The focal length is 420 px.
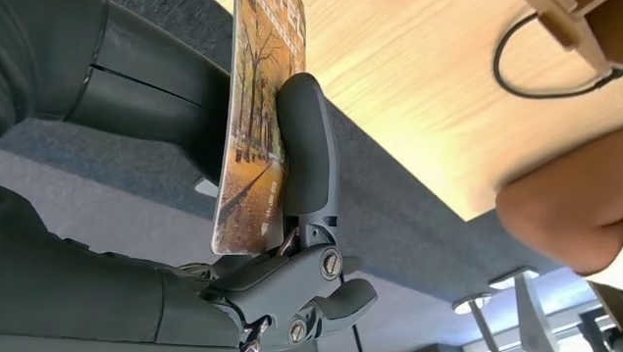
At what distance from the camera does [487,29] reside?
30.8 cm

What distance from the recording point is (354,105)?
1.105 ft

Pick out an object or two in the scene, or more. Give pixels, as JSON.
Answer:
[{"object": "card", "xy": [259, 111]}]

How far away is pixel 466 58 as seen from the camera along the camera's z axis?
1.072ft

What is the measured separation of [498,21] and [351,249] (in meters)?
2.000

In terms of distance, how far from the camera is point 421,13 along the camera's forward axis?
0.282 metres

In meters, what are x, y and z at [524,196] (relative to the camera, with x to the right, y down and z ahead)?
(0.232, 0.023, 0.474)

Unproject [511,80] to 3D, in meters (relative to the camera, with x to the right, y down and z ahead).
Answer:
(0.165, -0.079, 0.360)

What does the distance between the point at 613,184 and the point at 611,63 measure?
338 mm

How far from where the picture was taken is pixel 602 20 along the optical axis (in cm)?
18.1

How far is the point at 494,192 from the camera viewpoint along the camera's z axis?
1.694 ft

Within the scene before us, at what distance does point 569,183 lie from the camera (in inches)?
17.92

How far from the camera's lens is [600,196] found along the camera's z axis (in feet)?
1.460

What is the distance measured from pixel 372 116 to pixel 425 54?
0.065m

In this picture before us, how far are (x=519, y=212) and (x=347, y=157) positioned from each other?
112.9 cm
